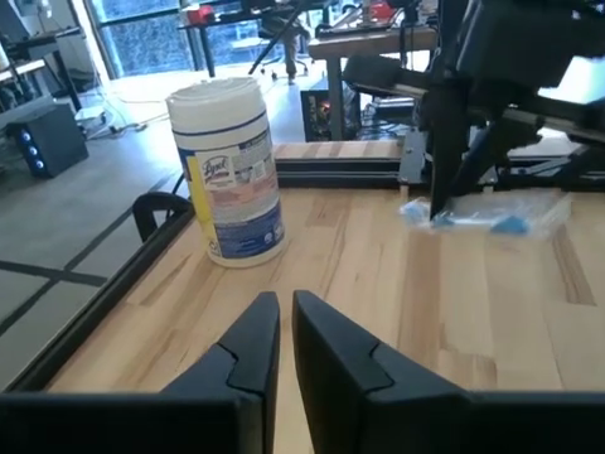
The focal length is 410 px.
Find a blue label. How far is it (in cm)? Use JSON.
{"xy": [250, 237], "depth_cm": 48.5}
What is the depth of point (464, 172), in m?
0.27
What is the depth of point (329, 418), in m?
0.07
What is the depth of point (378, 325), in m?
0.39
